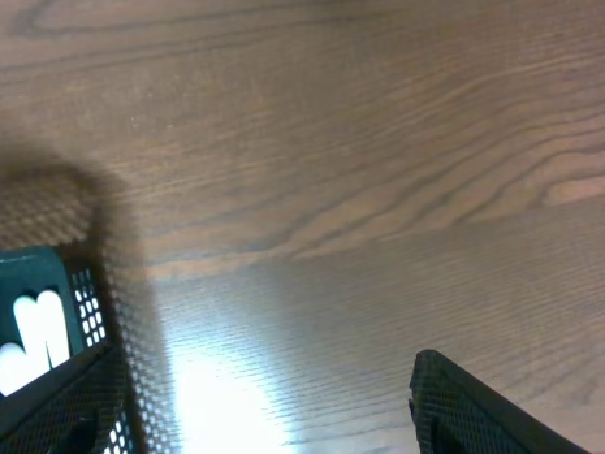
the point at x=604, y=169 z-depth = 38.9 centimetres
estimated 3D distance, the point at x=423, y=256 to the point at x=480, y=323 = 7.8 centimetres
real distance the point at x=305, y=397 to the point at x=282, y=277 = 10.8 centimetres
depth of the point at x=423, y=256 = 37.9 centimetres
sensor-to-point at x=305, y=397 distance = 37.4 centimetres
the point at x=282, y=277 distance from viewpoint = 36.9 centimetres
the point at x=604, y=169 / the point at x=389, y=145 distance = 18.8 centimetres
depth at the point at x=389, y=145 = 37.3 centimetres
